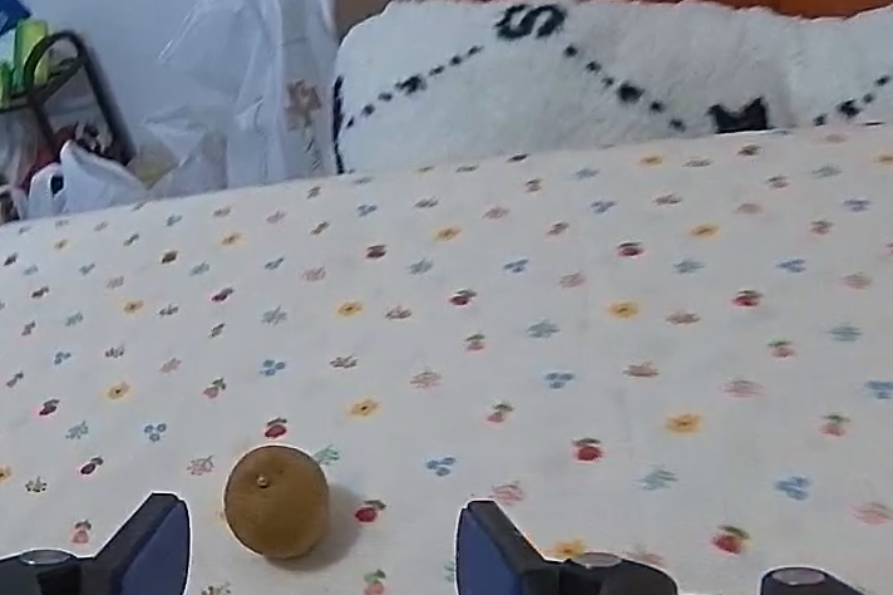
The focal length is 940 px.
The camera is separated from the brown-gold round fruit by 22 centimetres.
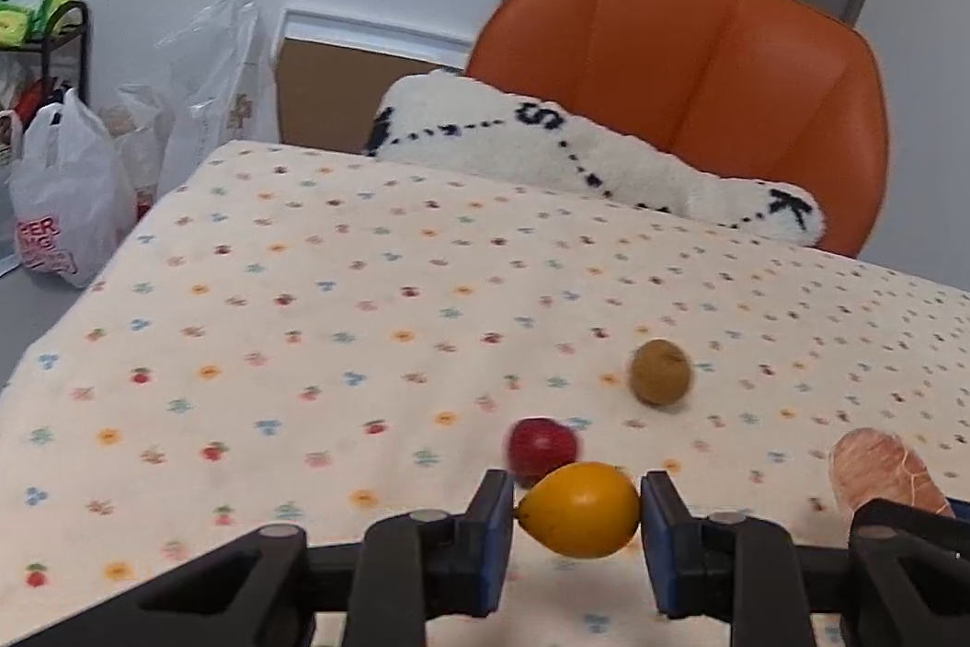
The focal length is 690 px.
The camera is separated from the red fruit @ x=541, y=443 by 22 centimetres.
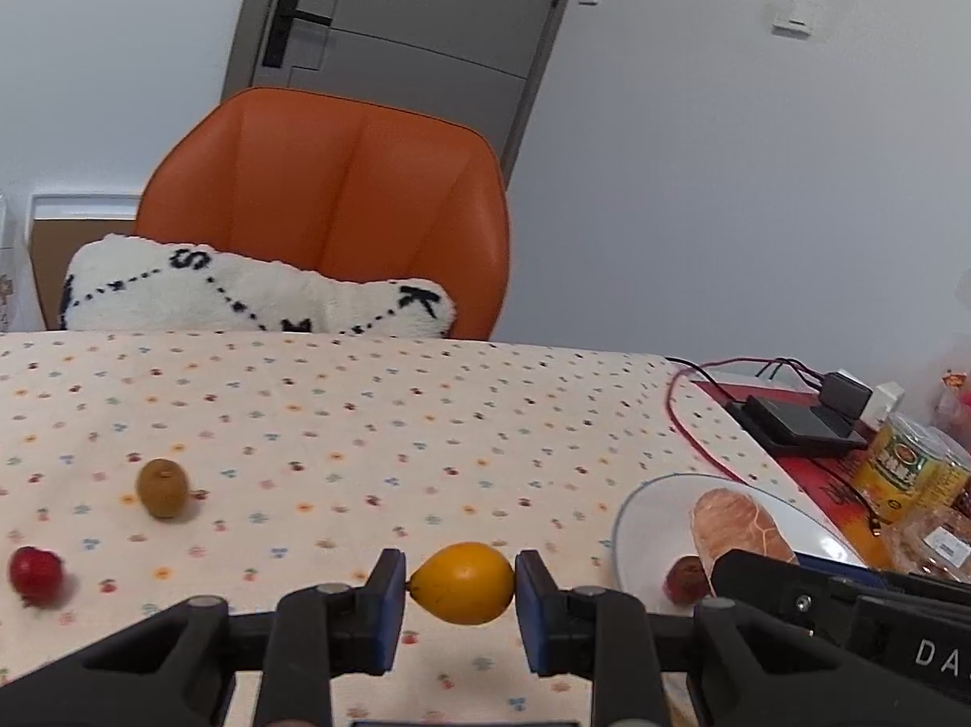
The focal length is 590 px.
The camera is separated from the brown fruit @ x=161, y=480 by 24 centimetres.
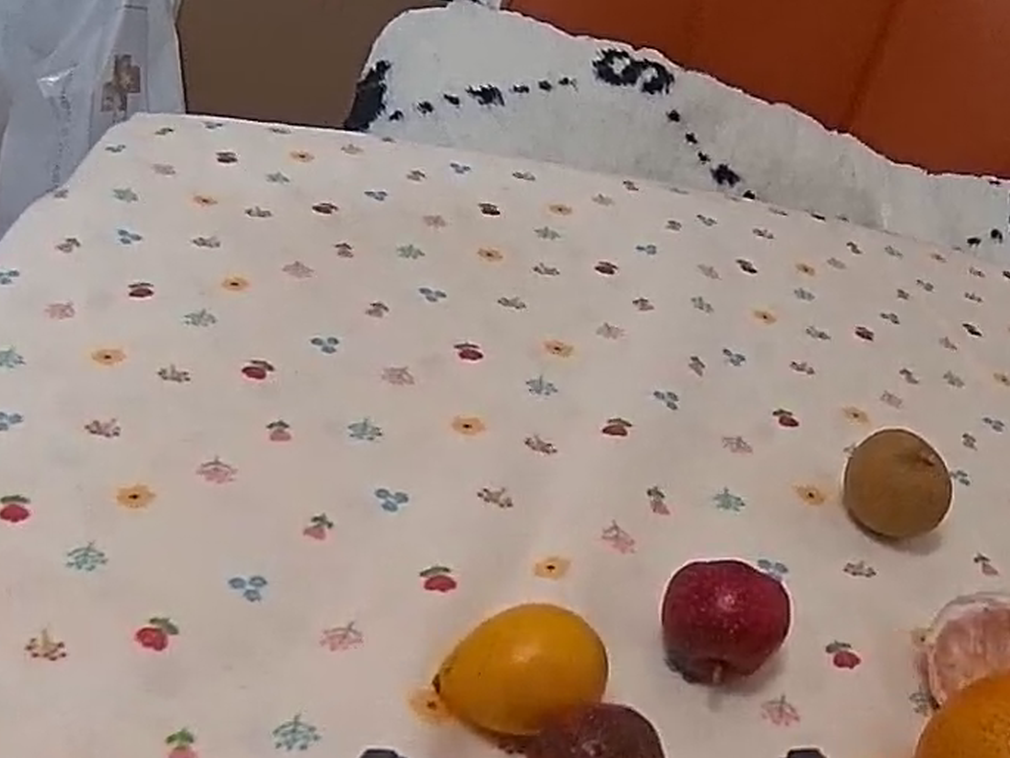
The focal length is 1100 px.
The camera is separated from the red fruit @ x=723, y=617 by 21 centimetres.
